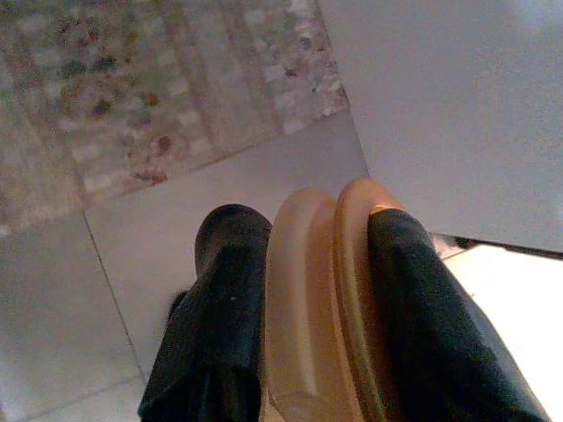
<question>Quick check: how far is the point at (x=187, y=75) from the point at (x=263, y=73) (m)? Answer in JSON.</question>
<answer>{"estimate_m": 0.13}</answer>
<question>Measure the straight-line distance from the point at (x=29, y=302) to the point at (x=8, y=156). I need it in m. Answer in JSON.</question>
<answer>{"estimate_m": 0.23}</answer>
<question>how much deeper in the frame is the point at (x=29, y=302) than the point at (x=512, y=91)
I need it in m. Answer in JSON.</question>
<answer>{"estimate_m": 0.26}</answer>
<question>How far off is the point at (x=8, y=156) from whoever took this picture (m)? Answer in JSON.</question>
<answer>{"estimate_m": 0.59}</answer>
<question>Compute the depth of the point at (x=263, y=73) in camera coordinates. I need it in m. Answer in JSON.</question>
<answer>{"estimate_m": 0.65}</answer>
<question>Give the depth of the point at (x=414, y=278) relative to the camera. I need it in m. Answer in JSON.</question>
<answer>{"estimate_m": 0.06}</answer>
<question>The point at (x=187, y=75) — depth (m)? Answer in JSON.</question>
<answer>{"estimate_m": 0.63}</answer>
